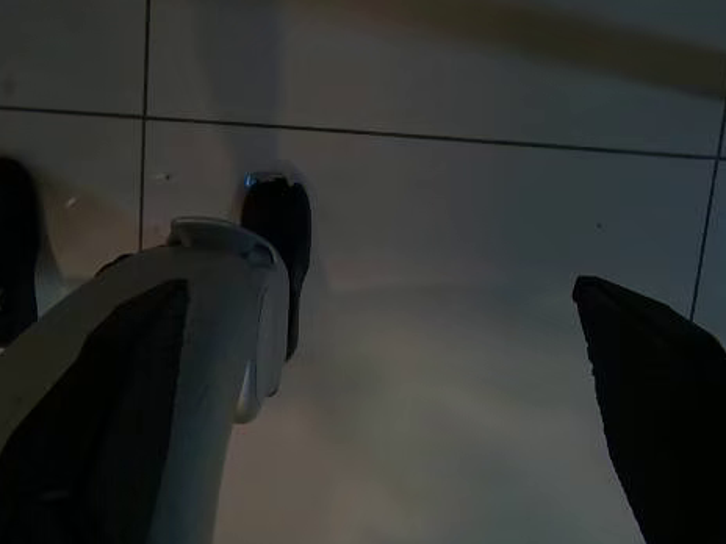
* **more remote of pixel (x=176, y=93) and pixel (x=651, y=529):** pixel (x=176, y=93)
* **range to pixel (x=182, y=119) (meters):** 0.584
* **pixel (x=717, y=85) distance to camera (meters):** 0.606
